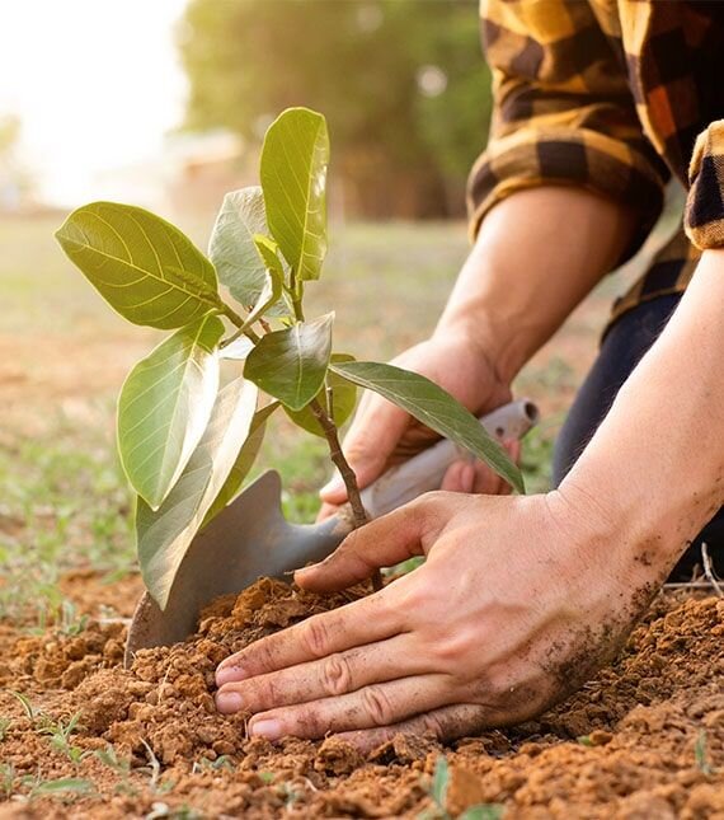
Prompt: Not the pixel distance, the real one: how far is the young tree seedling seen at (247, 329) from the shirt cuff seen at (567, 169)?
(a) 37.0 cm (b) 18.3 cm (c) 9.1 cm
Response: a

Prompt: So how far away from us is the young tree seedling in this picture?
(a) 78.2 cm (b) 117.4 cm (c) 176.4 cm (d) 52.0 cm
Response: a

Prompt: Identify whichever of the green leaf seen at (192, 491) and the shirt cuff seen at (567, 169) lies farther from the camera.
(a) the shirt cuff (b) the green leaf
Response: a

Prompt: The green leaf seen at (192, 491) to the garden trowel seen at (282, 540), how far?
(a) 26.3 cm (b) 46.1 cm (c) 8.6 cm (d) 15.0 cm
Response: d

